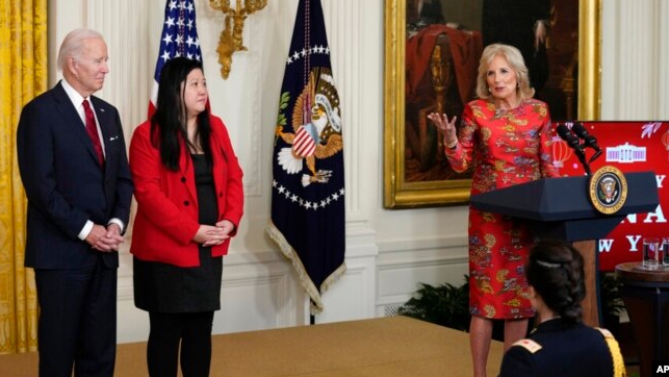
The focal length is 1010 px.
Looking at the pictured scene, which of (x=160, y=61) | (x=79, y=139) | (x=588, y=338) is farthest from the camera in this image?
(x=160, y=61)

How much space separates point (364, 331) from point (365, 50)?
6.76ft

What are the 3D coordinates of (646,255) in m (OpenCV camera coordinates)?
(1.85, 0.40, 6.01)

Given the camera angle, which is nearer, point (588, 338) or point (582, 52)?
point (588, 338)

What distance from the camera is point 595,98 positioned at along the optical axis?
869 cm

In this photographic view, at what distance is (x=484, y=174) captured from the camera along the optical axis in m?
5.03

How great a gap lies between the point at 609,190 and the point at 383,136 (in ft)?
11.5

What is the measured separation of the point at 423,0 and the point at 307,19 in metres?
1.23

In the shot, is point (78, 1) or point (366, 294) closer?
point (78, 1)

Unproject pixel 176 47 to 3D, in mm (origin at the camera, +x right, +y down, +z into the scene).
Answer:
(-978, -872, 6257)

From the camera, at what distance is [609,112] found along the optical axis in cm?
893

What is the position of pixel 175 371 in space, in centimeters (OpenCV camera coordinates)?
(-73, 84, 465)

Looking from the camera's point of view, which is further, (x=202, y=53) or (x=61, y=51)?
(x=202, y=53)

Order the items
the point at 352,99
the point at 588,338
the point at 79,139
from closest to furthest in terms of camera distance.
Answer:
the point at 588,338 < the point at 79,139 < the point at 352,99

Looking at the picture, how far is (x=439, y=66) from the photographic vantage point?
7838 mm

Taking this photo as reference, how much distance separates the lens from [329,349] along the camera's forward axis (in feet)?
21.0

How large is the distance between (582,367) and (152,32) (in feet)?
14.4

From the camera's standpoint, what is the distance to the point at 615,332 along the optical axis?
306 inches

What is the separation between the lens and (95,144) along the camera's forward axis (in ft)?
14.5

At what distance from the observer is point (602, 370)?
9.73ft

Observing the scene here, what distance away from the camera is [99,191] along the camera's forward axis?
4.41 meters

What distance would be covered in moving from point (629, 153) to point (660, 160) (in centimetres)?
25

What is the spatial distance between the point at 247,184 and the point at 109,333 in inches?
102
